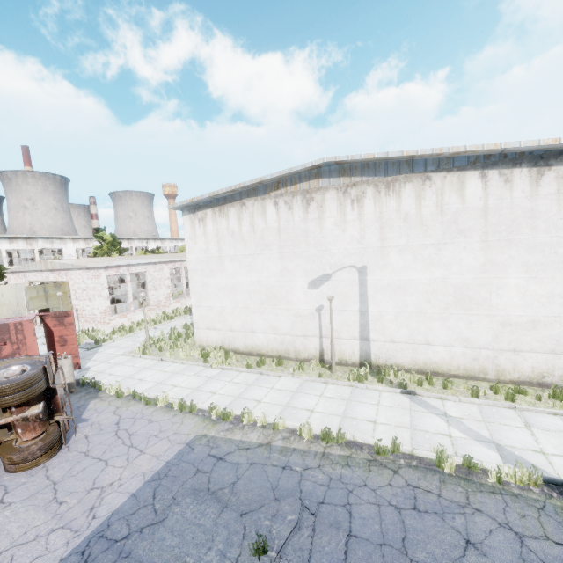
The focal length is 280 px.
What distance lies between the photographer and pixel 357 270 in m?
12.0

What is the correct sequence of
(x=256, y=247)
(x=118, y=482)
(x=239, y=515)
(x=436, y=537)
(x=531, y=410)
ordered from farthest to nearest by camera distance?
(x=256, y=247) > (x=531, y=410) > (x=118, y=482) > (x=239, y=515) > (x=436, y=537)

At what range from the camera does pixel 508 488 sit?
6.10 m

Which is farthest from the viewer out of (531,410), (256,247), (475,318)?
(256,247)

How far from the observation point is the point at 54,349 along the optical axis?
13.9 meters

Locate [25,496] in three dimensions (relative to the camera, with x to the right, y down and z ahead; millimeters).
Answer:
(-6082, 5119, 6699)

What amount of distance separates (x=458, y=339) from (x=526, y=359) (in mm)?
2146

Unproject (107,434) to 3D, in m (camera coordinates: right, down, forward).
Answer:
(-5.49, 4.82, 8.90)

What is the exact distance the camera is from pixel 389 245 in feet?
37.3

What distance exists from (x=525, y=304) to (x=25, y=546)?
1489 cm

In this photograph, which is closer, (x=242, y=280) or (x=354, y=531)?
(x=354, y=531)

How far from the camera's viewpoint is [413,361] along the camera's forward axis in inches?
456

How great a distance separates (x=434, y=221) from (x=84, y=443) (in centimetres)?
1389

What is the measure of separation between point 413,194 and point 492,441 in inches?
326

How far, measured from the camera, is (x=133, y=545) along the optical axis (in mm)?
5391

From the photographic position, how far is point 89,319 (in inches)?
856

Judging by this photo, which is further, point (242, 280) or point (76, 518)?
point (242, 280)

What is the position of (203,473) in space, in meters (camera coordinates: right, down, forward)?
(-1.95, 4.82, 7.05)

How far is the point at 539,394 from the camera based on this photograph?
9172 millimetres

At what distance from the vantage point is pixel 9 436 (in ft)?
25.7

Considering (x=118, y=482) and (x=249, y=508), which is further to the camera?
(x=118, y=482)

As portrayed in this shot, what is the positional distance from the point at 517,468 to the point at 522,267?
6436 mm

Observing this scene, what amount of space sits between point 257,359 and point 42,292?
58.9 feet
